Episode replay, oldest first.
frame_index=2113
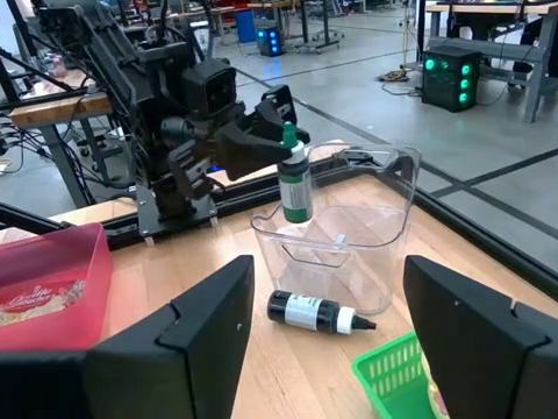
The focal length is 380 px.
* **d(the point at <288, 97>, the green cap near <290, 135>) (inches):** 4.1
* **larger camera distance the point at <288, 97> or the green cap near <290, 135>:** point at <288, 97>
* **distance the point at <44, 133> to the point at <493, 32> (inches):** 137.2
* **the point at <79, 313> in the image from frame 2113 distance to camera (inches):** 16.8
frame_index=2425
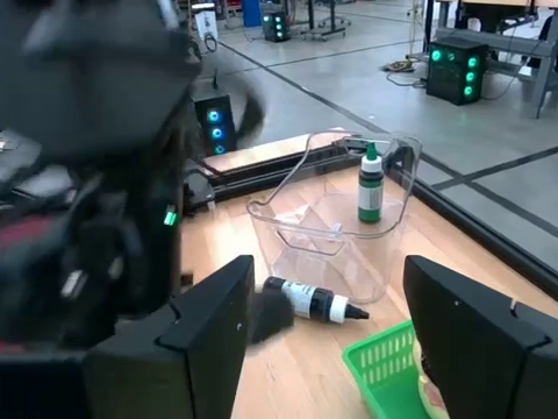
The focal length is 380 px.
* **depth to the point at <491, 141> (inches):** 102.1
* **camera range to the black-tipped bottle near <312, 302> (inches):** 15.8
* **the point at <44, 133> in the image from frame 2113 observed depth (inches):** 65.4
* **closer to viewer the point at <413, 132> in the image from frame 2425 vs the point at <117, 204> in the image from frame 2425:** point at <117, 204> in the image from frame 2425
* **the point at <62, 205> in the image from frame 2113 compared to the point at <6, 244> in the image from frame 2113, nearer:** point at <6, 244> in the image from frame 2113
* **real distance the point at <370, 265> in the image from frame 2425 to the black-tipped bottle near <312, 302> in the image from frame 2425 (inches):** 2.9
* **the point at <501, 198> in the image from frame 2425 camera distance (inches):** 78.9
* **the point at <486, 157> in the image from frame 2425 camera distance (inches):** 94.8
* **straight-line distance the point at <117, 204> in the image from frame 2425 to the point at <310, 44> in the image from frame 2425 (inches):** 235.4
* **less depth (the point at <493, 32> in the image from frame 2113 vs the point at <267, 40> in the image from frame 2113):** point at <493, 32> in the image from frame 2113
